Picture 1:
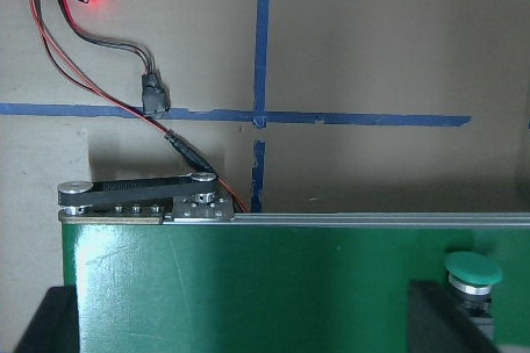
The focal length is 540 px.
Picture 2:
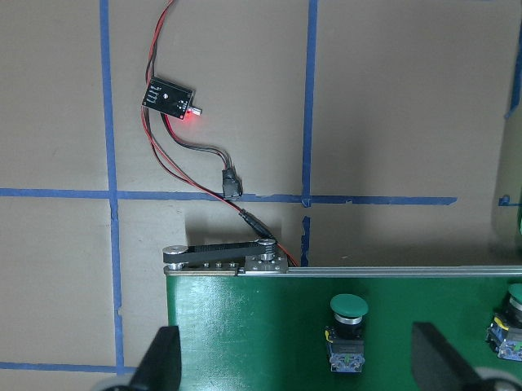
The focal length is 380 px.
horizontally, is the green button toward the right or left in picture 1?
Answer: right
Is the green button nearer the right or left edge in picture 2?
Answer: right
